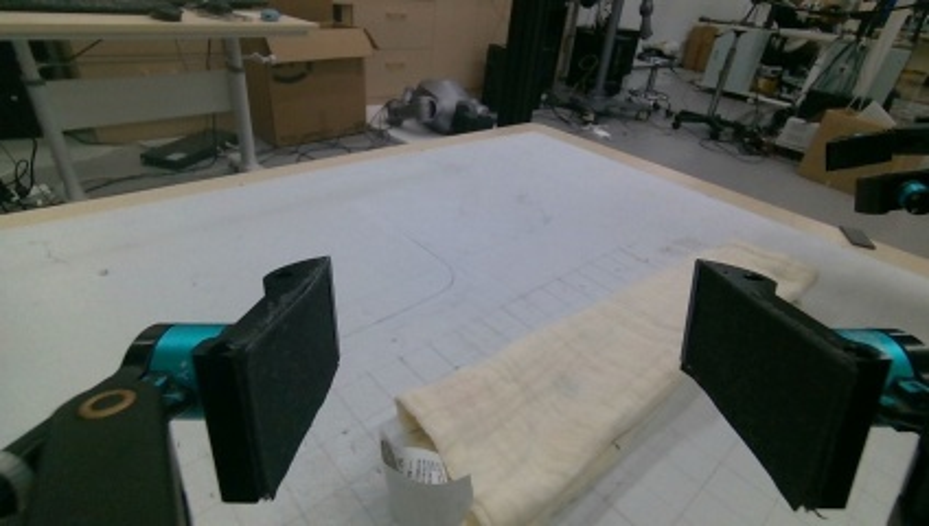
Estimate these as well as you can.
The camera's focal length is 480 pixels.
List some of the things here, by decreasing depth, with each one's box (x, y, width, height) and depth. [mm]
- wooden drawer cabinet: [342, 0, 169, 103], 2896 mm
- gray metallic machine part: [388, 79, 101, 55], 2487 mm
- cardboard box: [243, 26, 129, 121], 2255 mm
- white desk: [0, 11, 318, 188], 1427 mm
- white desk: [0, 125, 929, 401], 353 mm
- beige folded cloth: [397, 243, 418, 283], 210 mm

